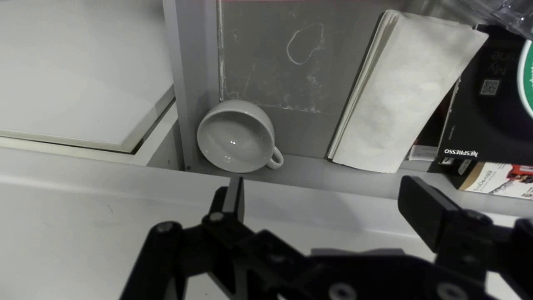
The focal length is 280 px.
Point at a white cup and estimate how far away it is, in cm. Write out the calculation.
Position in the image: (235, 135)
Endpoints: (197, 142), (273, 131)
Size in pixels = √((273 − 197)² + (142 − 131)²) = 77 px
Physical size ≈ 9.9 cm
Distance = focal length × physical size / size in pixels = 280 × 9.9 / 77 = 36.0 cm
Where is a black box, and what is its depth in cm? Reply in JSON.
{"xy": [487, 100], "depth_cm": 31.6}
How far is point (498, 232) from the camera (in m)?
0.106
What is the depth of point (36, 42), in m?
0.465
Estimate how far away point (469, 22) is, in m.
0.291
